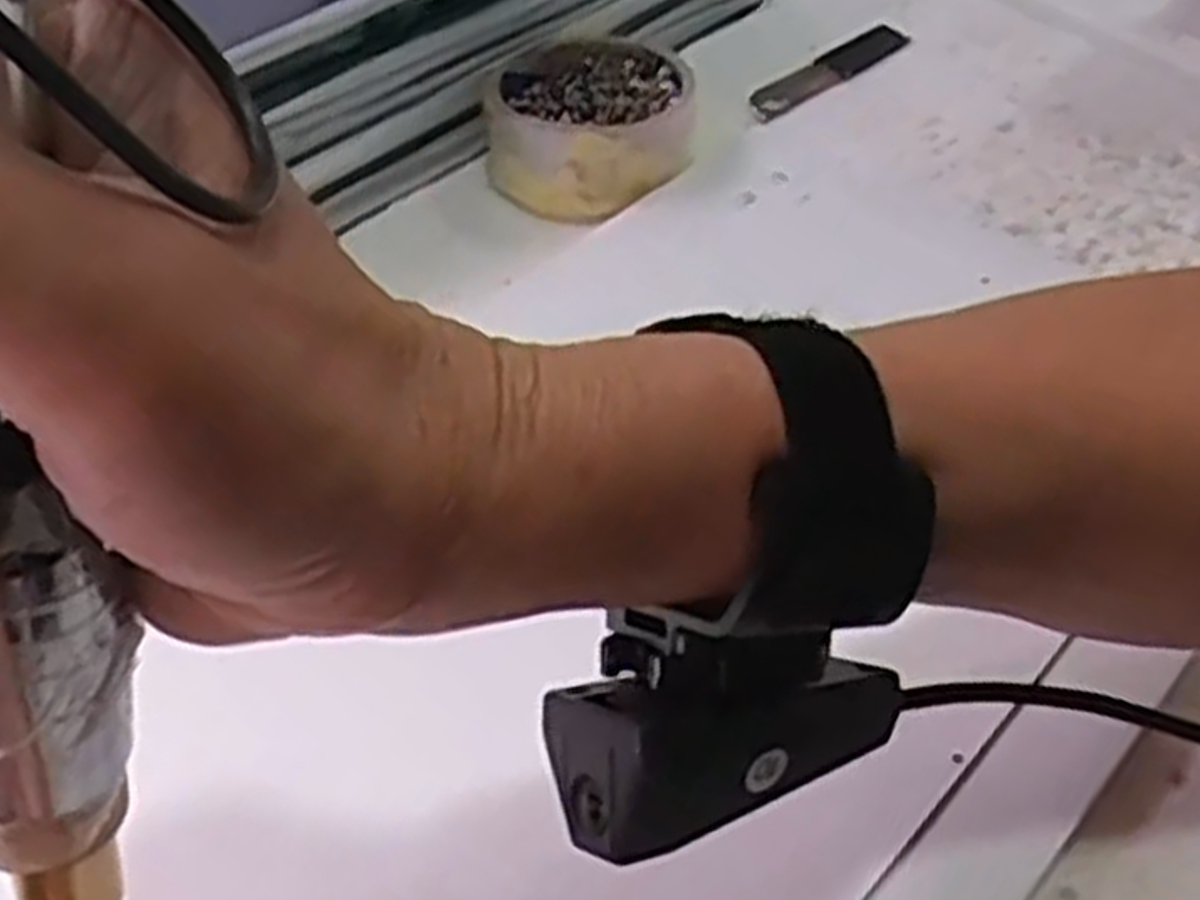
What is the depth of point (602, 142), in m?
0.521
